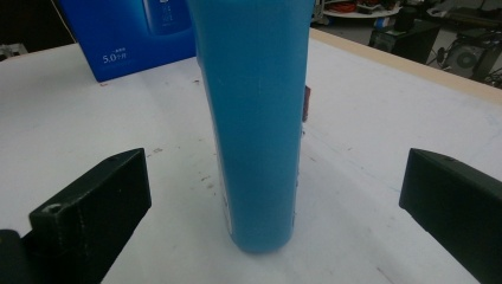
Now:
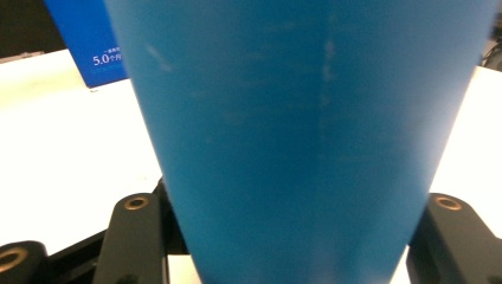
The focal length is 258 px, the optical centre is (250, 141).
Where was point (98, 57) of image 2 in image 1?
[107, 56]
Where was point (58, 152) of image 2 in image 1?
[88, 134]
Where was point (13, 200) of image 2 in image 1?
[65, 168]
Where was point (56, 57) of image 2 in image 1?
[57, 54]
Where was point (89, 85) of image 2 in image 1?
[99, 80]
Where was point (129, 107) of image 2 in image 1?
[138, 98]
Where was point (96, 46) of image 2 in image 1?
[106, 47]
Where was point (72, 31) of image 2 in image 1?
[86, 35]
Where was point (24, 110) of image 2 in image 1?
[46, 102]
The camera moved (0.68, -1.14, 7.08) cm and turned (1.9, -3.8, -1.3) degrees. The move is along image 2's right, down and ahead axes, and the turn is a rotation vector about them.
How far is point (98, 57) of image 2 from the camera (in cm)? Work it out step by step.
Match in image 1: (107, 56)
Lens distortion: small
With the camera's turn undone = (107, 56) rotated by (-1.9, 3.8, 1.3) degrees = (132, 65)
Shift in x = 132 − 98 = 34 px
Pixels from centre = 132 − 250 = -118 px
Depth = (focal length × move right − pixels from centre × move ahead) / shift = (258 × 0.68 − (-118) × 7.08) / 34 = (175.44 − (-835.44)) / 34 = 1010.88 / 34 = 29.7 cm
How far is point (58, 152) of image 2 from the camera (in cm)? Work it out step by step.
Match in image 1: (88, 134)
Lens distortion: small
With the camera's turn undone = (88, 134) rotated by (-1.9, 3.8, 1.3) degrees = (111, 139)
Shift in x = 111 − 58 = 53 px
Pixels from centre = 111 − 250 = -139 px
Depth = (focal length × move right − pixels from centre × move ahead) / shift = (258 × 0.68 − (-139) × 7.08) / 53 = (175.44 − (-984.12)) / 53 = 1159.56 / 53 = 21.9 cm
